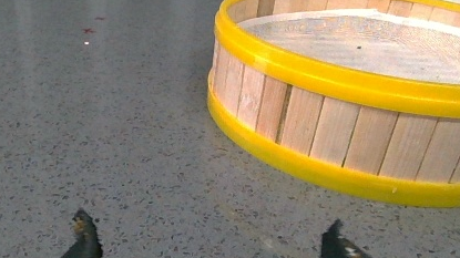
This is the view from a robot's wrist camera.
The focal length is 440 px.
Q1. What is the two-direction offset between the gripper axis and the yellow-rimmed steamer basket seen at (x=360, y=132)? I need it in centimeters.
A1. Right: 8.8 cm, down: 3.1 cm

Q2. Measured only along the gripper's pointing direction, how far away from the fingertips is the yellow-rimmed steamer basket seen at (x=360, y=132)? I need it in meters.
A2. About 0.117 m

